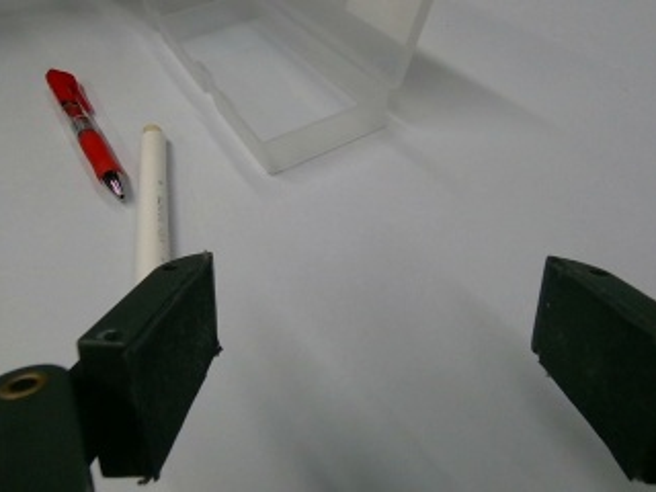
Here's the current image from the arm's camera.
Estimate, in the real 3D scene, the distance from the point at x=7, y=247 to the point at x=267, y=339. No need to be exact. 5 in
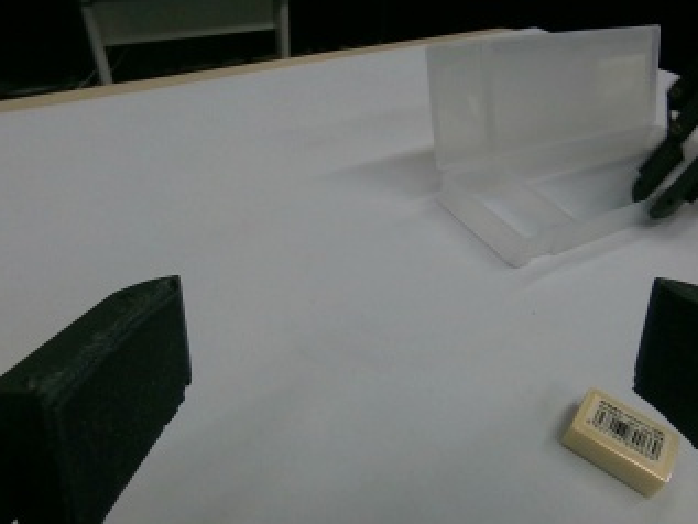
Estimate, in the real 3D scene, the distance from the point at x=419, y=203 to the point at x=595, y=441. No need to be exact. 7 in
